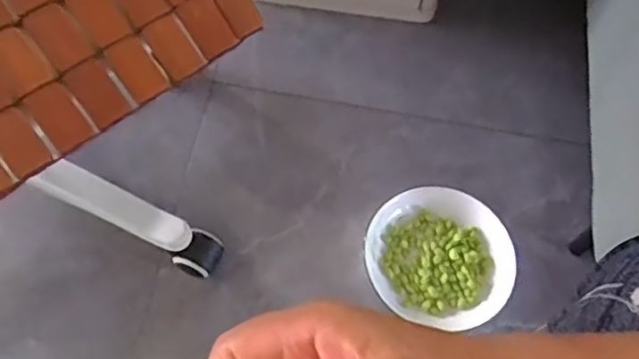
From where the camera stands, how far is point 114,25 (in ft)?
1.260

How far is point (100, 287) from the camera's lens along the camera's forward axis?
72.5 centimetres

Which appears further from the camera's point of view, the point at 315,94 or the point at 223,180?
the point at 315,94

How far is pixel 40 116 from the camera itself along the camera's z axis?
36.6 cm

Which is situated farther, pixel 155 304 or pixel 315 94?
pixel 315 94

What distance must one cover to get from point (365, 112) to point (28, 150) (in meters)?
0.565

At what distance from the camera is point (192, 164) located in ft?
2.662

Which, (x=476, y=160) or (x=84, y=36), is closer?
(x=84, y=36)

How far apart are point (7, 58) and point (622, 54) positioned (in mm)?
607

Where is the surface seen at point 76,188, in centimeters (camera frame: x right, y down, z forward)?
(-27.1, 1.0, 66.6)

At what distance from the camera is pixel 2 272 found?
718 millimetres

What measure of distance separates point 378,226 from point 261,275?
0.532ft

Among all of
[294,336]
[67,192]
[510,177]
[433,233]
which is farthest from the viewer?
[510,177]

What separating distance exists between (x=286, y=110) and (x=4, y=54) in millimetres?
514

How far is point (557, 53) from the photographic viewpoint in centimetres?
85.6

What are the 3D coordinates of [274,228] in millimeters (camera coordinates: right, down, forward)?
(-59, 64, 781)

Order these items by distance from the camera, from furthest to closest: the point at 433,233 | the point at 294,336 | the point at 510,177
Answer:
the point at 510,177
the point at 433,233
the point at 294,336

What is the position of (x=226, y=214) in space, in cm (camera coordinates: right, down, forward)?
(-12.3, 4.7, 79.0)

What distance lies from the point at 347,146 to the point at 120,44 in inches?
18.93

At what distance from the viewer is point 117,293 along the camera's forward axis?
0.724 metres

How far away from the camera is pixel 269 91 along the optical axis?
0.872 m

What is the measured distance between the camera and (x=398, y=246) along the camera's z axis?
2.484 feet

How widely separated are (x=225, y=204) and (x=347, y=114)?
219 millimetres
